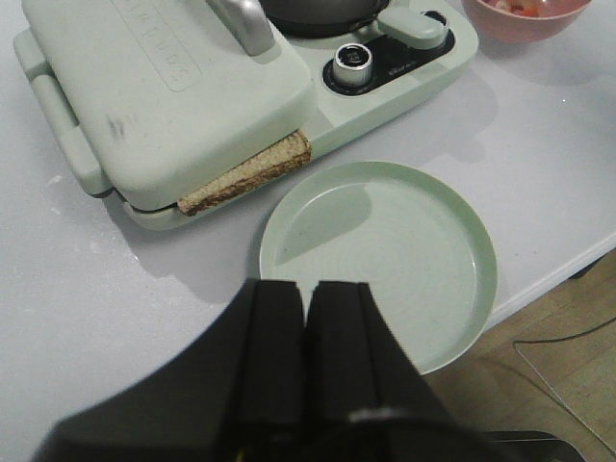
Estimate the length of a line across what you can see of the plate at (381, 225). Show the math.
True size: about 18.2 cm
Edges: (287, 194), (490, 312)
Size in pixels = sqrt((490 - 287)^2 + (312 - 194)^2) = 235 px
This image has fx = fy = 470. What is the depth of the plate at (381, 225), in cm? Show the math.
Distance from the camera = focal length * true size / size in pixels = 470 * 18.2 / 235 = 36.4 cm
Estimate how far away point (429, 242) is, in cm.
39.1
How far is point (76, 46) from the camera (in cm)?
37.3
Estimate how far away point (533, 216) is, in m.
0.410
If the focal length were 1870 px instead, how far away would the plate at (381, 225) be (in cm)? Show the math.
Distance from the camera = focal length * true size / size in pixels = 1870 * 18.2 / 235 = 144.8 cm
